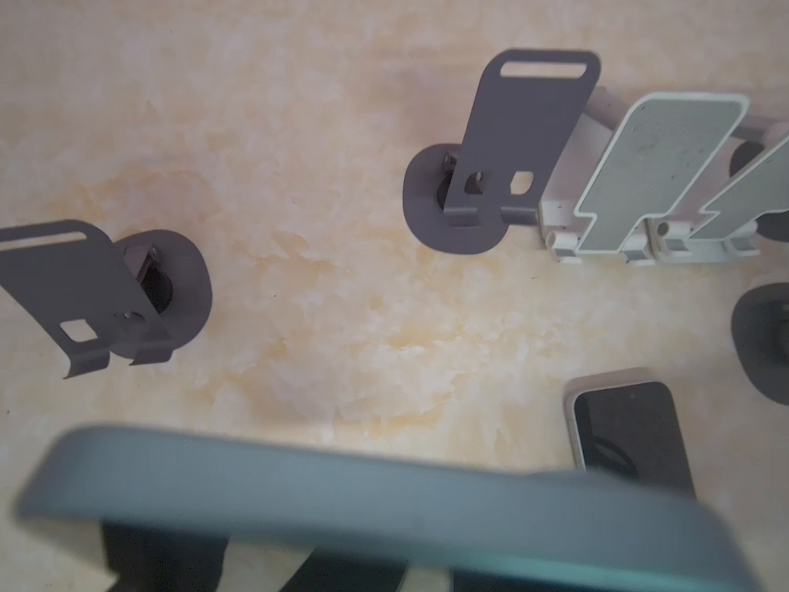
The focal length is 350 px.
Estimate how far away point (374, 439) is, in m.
0.235
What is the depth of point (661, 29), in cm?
30.0
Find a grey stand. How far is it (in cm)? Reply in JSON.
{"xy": [131, 286], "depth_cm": 17.7}
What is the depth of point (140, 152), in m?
0.261
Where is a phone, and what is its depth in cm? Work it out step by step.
Pixel: (623, 420)
Endpoints: (574, 454), (681, 434)
Apparent span = sqrt((681 - 574)^2 + (454 - 434)^2) = 109 px
Actual span ≈ 7.5 cm
Distance = focal length * actual span / apparent span = 350 * 7.5 / 109 = 24.1 cm
